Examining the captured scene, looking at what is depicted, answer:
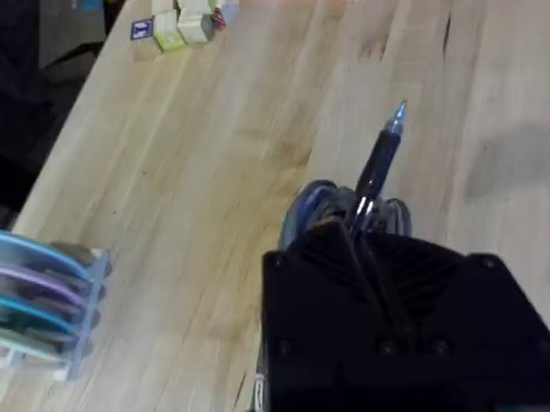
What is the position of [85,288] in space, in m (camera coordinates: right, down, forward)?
(-0.188, 0.082, 0.404)

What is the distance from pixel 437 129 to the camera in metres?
0.413

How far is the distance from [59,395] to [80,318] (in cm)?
7.4

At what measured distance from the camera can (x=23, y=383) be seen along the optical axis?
15.71 inches

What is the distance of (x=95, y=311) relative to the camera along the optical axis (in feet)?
1.353

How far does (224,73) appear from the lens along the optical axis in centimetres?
49.1

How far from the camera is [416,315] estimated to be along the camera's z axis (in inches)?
5.46

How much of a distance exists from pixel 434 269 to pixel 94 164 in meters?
0.427

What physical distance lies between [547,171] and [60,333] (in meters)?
0.461

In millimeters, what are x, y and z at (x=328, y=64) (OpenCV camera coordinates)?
(58, -156, 466)

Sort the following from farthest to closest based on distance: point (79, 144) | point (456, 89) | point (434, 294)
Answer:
point (79, 144) → point (456, 89) → point (434, 294)

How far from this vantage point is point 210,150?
456 mm

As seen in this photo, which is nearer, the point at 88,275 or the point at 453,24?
the point at 88,275

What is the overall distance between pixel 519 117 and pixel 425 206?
0.125 meters

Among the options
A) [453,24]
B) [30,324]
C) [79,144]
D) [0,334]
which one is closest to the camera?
[0,334]

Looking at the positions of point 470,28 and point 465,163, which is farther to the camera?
point 470,28

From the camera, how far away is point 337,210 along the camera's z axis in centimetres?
32.9

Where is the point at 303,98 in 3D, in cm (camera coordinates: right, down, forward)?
(3.0, -11.6, 45.7)

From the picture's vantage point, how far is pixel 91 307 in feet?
1.338

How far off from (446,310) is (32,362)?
419 mm

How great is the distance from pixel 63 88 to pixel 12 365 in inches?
63.70

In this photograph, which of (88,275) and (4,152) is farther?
(4,152)

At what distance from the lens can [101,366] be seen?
1.281ft
